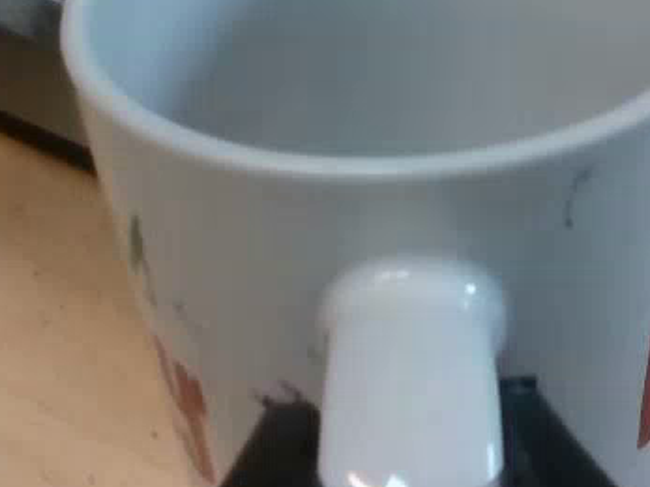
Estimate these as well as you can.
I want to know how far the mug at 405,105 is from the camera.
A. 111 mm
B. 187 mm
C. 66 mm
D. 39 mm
B. 187 mm
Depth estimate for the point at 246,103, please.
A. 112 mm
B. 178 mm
B. 178 mm
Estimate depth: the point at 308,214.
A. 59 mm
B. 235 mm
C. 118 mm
C. 118 mm
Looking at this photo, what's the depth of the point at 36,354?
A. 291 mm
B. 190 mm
A. 291 mm
